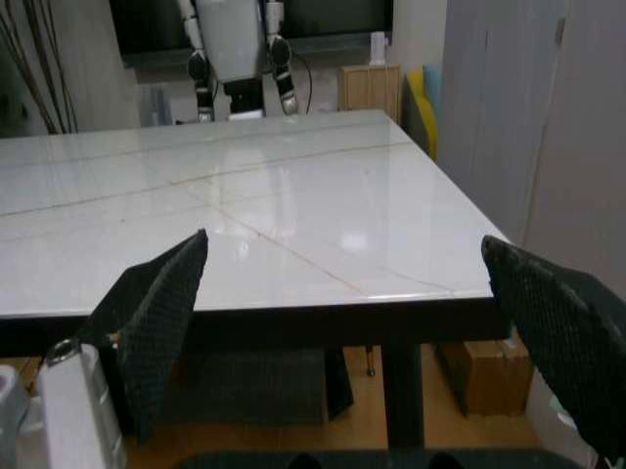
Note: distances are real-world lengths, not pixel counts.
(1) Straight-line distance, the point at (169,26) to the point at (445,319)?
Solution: approx. 98.0 inches
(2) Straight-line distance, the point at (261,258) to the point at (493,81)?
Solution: approx. 48.2 inches
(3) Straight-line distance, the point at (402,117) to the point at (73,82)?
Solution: approx. 100.4 inches
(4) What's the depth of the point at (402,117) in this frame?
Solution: approx. 90.6 inches
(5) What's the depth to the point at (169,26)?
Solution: approx. 86.0 inches
